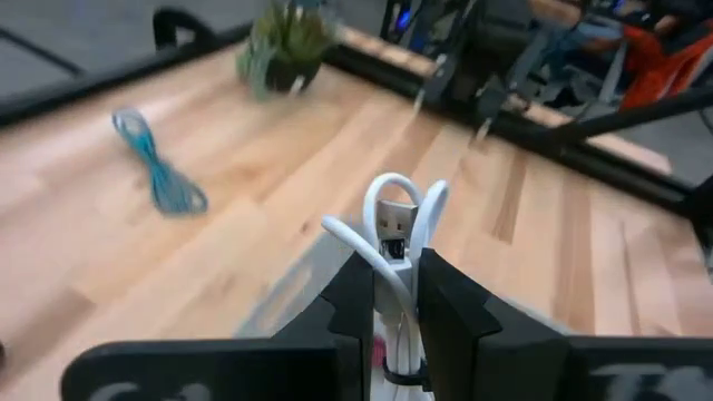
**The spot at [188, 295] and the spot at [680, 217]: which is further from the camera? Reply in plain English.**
Of the two, the spot at [188, 295] and the spot at [680, 217], the farther is the spot at [680, 217].

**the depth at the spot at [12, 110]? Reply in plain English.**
The camera is separated from the spot at [12, 110] by 34.4 centimeters.

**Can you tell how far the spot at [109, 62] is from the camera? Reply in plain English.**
From where the picture was taken, the spot at [109, 62] is about 189.9 centimeters away.

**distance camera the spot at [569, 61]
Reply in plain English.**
The scene depth at the spot at [569, 61] is 207.9 centimeters.

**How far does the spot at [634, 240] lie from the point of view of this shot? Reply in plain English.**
The spot at [634, 240] has a depth from the camera of 44.0 centimeters.

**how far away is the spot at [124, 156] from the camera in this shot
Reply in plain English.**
From the viewpoint of this photo, the spot at [124, 156] is 35.4 centimeters away.

